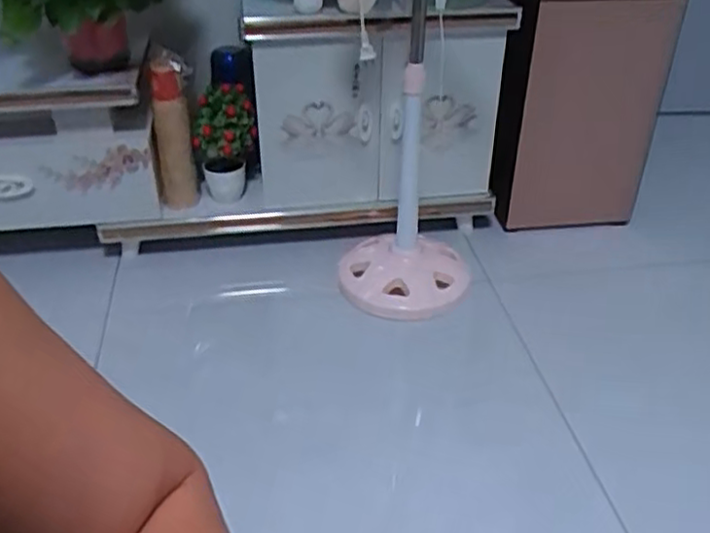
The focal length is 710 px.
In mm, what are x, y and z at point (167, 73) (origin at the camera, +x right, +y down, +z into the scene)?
(-350, -361, 1319)

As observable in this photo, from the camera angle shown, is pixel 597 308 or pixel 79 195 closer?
pixel 79 195

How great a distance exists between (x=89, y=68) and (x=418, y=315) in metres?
0.78

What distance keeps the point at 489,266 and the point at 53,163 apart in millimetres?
941

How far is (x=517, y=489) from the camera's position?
1443 millimetres

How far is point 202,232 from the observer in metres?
1.51

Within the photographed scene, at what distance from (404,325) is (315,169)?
1.221 feet

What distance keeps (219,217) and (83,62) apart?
39.5 cm

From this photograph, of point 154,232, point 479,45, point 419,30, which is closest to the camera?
point 419,30

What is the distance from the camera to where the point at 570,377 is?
63.09 inches

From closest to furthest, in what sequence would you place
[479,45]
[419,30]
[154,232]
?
[419,30], [479,45], [154,232]

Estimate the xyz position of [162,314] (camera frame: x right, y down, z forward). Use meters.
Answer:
(-0.428, 0.107, 1.570)

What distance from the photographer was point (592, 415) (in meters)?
1.58

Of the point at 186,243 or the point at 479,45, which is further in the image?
the point at 186,243

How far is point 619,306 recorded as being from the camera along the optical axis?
158.5cm

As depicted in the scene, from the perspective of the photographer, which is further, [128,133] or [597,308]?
[597,308]

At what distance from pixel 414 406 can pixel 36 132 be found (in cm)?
94.4

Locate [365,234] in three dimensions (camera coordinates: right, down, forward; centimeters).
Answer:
(2.2, -6.9, 154.7)

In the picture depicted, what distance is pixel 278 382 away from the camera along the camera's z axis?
63.35 inches

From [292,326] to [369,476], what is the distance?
1.248ft

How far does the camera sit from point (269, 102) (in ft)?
4.47

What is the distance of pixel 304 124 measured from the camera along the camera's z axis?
53.22 inches

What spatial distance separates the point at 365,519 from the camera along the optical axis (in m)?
1.60
